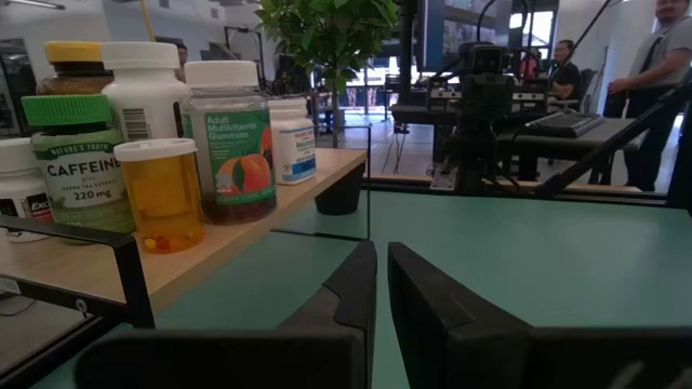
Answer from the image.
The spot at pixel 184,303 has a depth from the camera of 41.9 cm.
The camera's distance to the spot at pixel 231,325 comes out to 37.6 cm.
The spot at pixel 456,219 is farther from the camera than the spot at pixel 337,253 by 10.4 cm.
